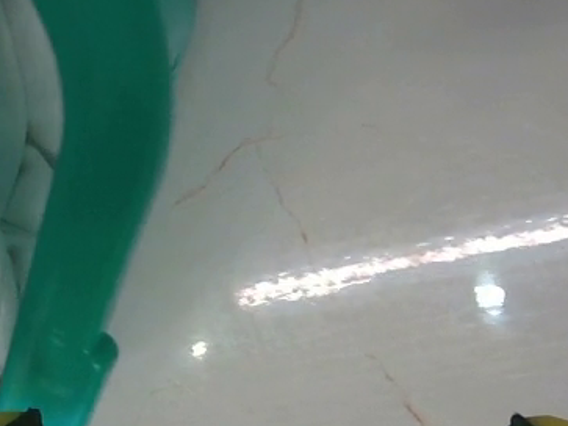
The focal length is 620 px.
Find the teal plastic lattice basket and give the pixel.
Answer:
(89, 83)

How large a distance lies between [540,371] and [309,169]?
95 millimetres

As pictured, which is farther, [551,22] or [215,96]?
[215,96]

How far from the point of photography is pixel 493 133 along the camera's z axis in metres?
0.163

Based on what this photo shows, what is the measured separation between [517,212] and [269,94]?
7.6 cm

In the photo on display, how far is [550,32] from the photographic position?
14.8 cm

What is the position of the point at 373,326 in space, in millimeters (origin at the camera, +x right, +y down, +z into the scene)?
(29, 37, 200)

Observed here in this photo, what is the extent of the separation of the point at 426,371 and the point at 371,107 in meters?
0.090

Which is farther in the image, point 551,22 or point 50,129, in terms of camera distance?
point 50,129

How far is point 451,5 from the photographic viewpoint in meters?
0.152

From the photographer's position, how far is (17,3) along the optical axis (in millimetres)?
172

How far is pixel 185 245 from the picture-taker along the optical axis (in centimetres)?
20.8

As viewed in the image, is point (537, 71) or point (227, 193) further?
point (227, 193)

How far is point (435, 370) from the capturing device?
0.201m

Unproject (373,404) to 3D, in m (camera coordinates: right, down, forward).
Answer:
(0.031, 0.067, 0.215)

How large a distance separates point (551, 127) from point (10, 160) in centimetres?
15.3

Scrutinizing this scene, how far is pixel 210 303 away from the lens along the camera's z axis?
21.6 centimetres

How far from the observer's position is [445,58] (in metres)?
0.158
